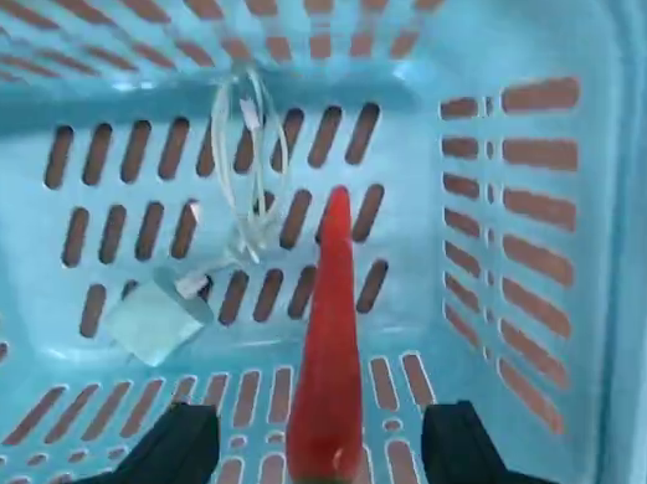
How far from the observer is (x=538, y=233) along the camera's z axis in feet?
0.579

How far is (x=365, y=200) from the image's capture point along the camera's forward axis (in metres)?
0.290

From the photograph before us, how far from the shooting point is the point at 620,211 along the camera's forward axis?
0.131m

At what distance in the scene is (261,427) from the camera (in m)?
0.259

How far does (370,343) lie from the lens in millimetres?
305

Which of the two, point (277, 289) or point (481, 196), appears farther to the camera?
point (277, 289)

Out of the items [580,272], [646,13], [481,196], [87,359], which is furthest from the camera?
[87,359]

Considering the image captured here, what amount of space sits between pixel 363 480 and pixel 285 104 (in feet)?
0.662

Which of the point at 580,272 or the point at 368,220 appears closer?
the point at 580,272

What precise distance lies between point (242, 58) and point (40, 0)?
9.8cm

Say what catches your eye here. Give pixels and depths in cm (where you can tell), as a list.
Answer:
- basket (633, 243): 12.7 cm
- carrot (330, 367)

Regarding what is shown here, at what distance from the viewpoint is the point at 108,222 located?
11.53 inches

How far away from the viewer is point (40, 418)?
10.72 inches

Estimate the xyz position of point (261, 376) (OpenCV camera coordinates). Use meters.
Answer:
(-0.038, 0.084, 0.298)

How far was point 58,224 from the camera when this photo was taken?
0.292 meters

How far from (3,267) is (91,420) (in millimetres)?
103

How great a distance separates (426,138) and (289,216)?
9.3 cm

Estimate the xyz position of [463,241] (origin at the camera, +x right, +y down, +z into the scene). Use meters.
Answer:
(0.075, 0.000, 0.252)
